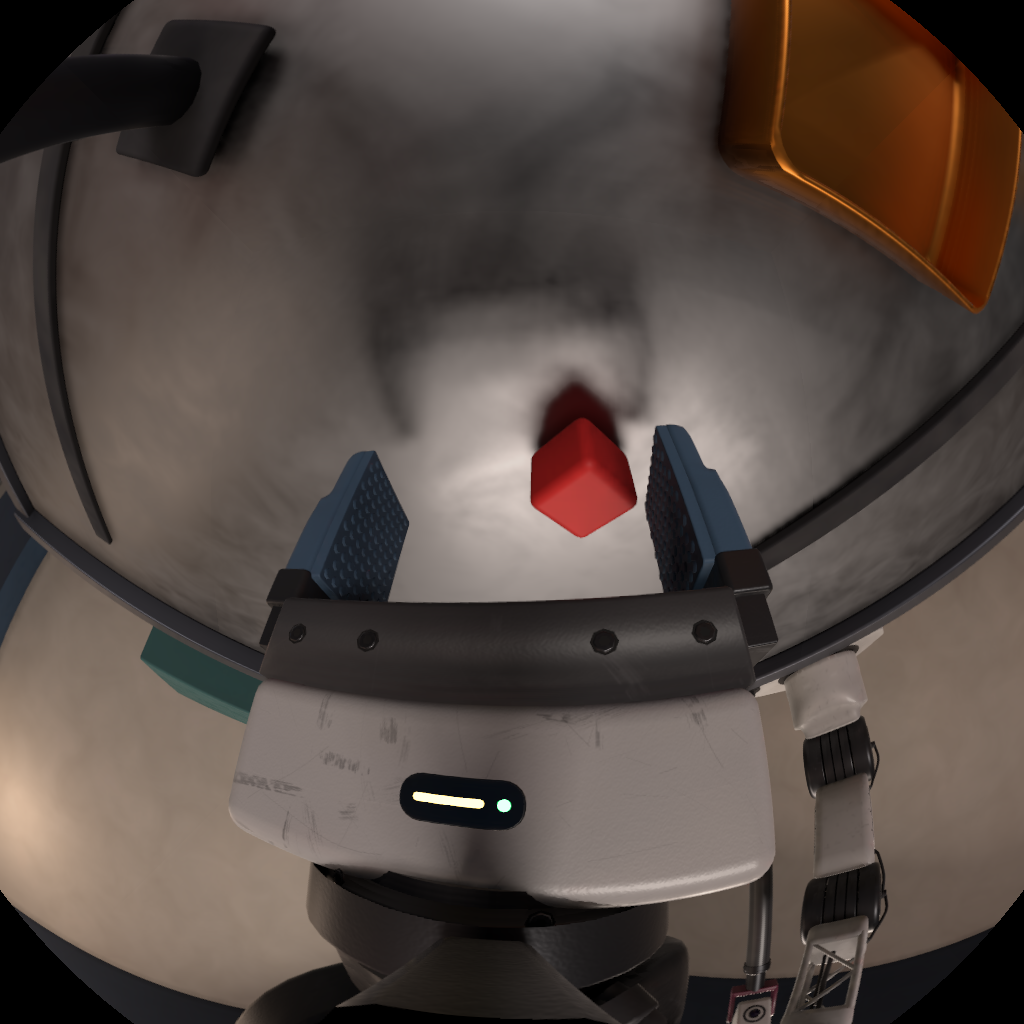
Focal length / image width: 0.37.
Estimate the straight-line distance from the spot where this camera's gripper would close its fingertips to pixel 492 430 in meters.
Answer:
0.028

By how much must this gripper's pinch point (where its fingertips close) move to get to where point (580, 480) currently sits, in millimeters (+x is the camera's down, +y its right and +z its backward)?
(1, 21, 7)

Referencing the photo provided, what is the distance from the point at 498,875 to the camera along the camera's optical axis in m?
0.036

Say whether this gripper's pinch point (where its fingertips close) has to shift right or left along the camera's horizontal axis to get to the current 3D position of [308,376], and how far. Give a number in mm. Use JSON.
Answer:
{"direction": "left", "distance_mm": 82}

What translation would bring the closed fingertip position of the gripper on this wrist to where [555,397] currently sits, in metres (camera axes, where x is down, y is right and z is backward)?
(-0.030, 0.014, -0.004)

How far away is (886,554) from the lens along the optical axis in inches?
7.63

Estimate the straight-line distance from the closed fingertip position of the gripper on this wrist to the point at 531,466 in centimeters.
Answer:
1.9

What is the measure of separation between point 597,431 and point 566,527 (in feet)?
0.123

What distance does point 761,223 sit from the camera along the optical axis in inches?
3.06

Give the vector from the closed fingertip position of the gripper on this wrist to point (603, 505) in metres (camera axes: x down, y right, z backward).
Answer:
(0.009, 0.030, -0.001)

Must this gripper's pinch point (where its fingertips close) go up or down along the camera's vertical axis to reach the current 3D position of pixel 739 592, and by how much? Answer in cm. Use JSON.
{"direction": "down", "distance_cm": 2.8}

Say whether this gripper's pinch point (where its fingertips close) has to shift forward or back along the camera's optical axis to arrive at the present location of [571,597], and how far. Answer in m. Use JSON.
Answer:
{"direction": "forward", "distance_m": 0.105}

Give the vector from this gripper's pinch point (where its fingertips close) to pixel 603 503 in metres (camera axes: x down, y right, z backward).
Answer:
(0.008, 0.030, 0.000)

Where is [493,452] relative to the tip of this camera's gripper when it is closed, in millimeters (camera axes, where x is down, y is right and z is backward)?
(-13, -9, -24)

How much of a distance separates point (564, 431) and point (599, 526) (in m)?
0.038

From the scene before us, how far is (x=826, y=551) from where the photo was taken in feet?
0.632

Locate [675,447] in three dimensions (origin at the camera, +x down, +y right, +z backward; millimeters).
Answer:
(-18, 47, -102)

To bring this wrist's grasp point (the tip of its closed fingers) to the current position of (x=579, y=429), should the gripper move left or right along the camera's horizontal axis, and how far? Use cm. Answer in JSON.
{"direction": "right", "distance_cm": 2.2}

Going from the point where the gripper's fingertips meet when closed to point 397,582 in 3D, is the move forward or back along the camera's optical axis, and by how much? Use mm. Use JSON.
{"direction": "forward", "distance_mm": 104}

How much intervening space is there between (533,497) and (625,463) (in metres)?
0.039
